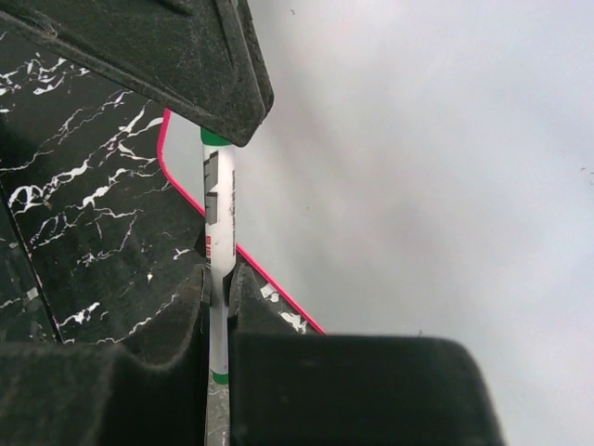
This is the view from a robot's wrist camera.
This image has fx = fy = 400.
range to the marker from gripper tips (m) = 0.05
